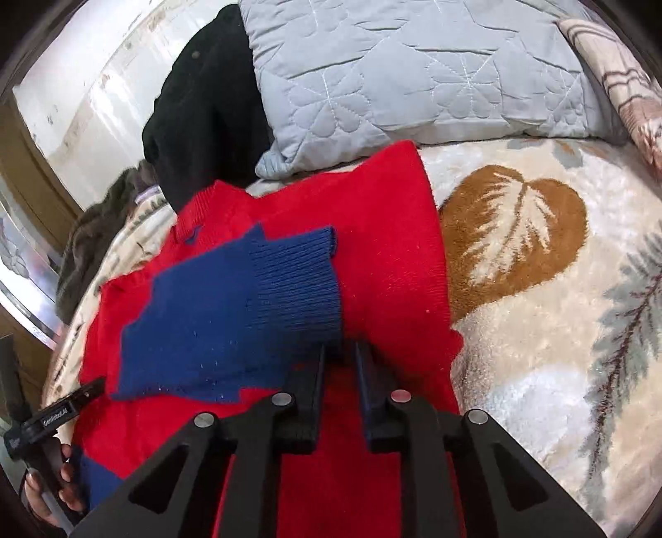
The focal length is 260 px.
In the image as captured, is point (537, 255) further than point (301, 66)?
No

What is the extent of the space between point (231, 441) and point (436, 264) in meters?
0.105

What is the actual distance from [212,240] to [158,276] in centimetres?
6.5

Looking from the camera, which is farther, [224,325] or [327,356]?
[224,325]

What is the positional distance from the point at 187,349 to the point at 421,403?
5.28 inches

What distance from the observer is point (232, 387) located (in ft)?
0.398

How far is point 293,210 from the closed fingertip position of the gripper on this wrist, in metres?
0.095

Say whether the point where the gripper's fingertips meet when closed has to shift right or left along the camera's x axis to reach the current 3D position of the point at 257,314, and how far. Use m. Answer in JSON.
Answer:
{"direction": "left", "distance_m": 0.041}

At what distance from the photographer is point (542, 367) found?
0.080m

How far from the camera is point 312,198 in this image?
162 millimetres

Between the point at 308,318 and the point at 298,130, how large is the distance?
19.5cm

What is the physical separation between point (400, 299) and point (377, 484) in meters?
0.080

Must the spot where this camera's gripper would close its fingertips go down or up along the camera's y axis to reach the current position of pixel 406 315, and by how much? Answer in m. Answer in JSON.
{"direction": "up", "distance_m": 0.023}

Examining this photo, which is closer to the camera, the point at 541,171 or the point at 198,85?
the point at 541,171

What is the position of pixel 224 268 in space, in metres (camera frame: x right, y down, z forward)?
(-0.071, -0.009, 0.151)

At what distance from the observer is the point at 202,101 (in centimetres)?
21.1

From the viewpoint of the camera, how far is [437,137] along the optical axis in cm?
20.9

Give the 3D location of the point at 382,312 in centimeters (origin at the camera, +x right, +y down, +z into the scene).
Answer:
(2.0, 1.3, 10.8)

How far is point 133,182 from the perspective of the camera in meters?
0.441

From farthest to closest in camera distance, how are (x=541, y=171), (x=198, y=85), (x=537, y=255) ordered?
1. (x=198, y=85)
2. (x=541, y=171)
3. (x=537, y=255)

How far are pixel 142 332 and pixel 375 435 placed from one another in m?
0.189

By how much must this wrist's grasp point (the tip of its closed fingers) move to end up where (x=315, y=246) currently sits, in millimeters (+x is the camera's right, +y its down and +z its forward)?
(-11, -55, 2)

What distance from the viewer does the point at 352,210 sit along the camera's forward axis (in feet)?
0.464

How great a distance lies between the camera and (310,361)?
99 millimetres

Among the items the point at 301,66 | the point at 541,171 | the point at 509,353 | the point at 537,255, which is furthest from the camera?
the point at 301,66

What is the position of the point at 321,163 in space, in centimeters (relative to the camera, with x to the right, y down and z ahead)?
(-1.5, -12.4, 24.4)

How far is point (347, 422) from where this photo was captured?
9.7 cm
